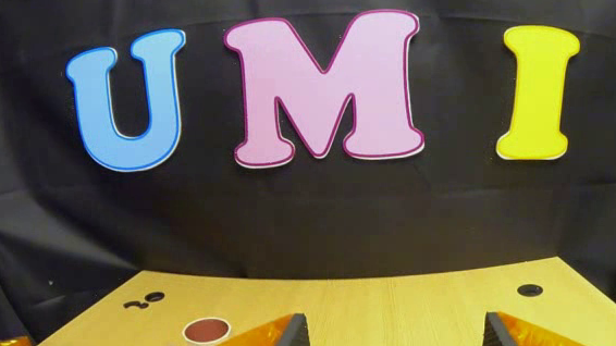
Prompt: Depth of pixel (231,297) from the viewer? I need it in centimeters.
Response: About 70.3 centimeters.

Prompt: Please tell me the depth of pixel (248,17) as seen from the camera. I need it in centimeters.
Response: It's about 60.4 centimeters away.

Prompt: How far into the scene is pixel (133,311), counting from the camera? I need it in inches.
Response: Depth: 24.9 inches.

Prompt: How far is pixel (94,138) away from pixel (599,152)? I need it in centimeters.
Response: Approximately 114.6 centimeters.

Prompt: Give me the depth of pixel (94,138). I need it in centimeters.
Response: Around 70.5 centimeters.

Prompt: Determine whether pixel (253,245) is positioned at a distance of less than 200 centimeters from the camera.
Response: Yep

